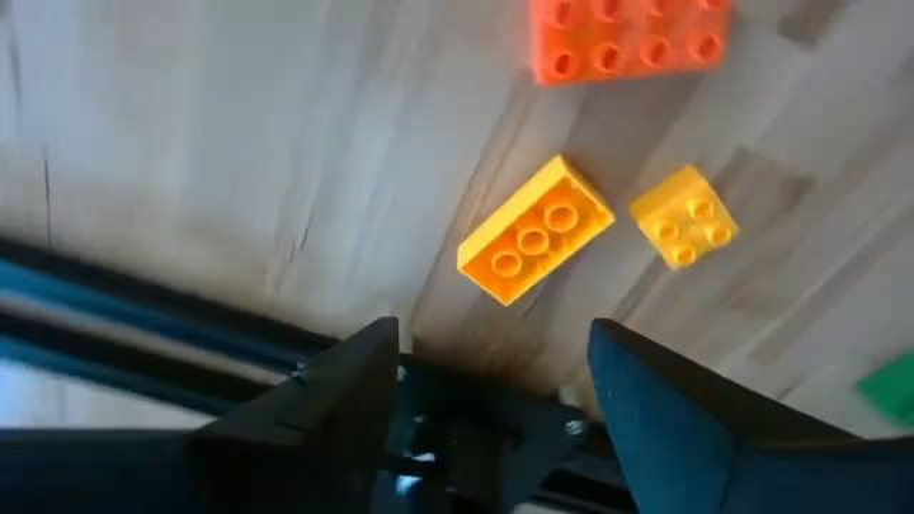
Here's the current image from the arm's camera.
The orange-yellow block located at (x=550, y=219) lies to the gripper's right.
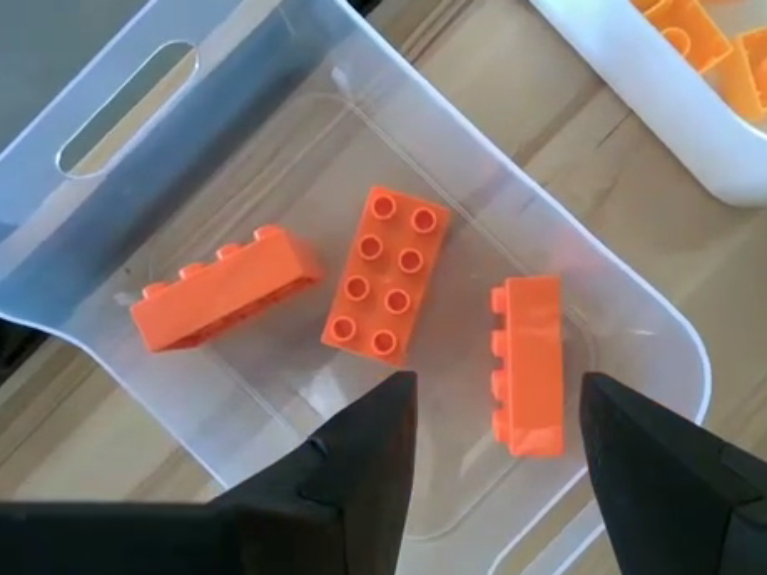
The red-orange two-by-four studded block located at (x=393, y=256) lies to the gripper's left.
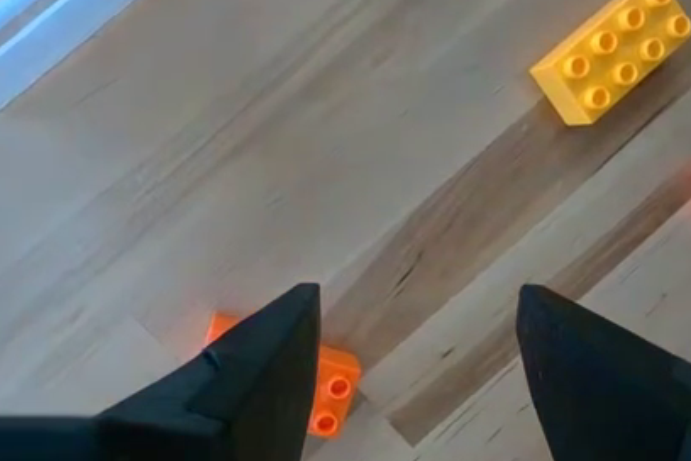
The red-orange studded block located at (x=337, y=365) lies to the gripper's left.
